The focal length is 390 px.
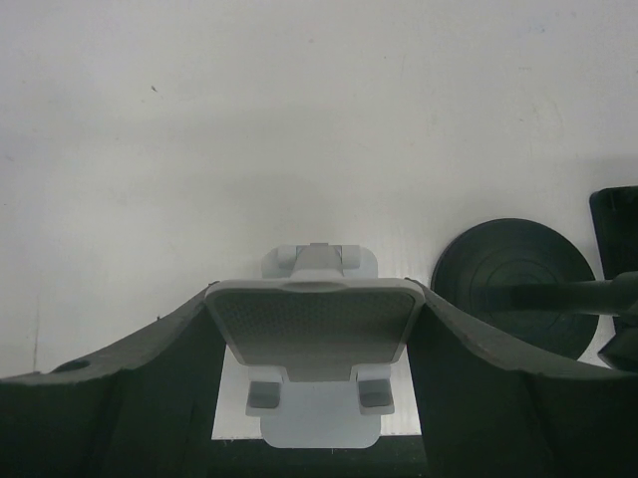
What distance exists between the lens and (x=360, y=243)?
0.947 ft

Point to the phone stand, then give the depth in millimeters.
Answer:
(311, 324), 125 millimeters

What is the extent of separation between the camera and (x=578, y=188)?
28.7 cm

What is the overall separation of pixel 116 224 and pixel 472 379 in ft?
0.966

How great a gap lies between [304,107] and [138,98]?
138 mm

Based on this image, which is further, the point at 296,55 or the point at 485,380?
the point at 296,55

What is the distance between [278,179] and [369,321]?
0.645 ft

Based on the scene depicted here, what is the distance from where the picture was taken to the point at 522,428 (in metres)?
0.060

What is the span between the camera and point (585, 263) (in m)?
0.266

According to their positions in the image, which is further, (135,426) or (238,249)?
(238,249)

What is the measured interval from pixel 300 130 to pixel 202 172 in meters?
0.083

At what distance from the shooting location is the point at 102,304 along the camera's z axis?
29.1 centimetres

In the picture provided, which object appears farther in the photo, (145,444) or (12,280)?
(12,280)

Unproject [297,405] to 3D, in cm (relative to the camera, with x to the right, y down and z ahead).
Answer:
(-1.3, 9.2, 22.1)

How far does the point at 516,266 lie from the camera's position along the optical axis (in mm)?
266

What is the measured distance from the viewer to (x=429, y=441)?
0.370 feet

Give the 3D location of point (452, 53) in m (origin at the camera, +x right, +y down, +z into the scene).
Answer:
(0.106, -0.153, 0.309)

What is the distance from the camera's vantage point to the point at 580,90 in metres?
0.299
